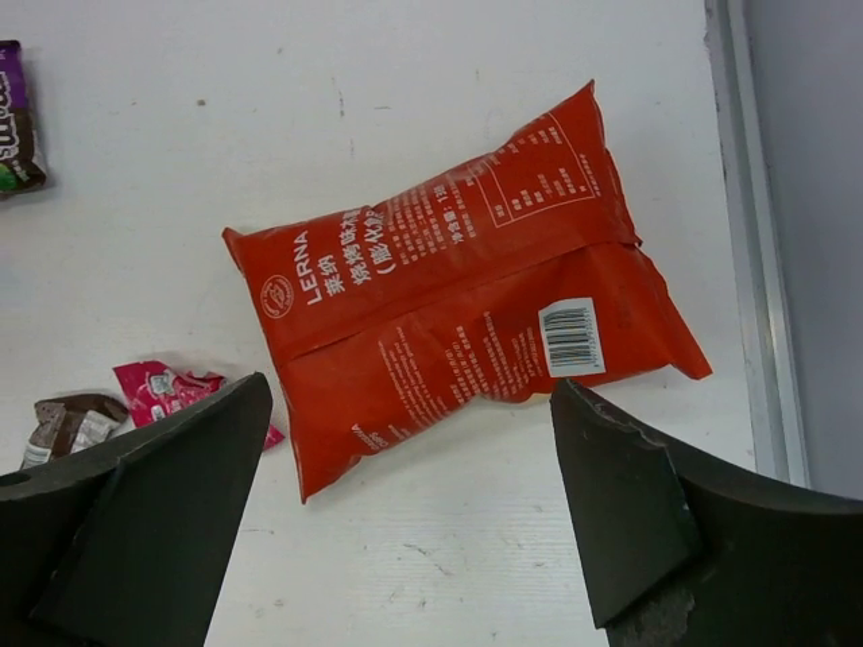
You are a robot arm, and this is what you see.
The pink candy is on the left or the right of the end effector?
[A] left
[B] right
A
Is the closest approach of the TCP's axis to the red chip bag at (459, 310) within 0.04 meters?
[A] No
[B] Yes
A
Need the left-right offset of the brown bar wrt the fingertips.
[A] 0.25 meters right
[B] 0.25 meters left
B
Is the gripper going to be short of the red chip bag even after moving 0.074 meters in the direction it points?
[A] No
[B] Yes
B
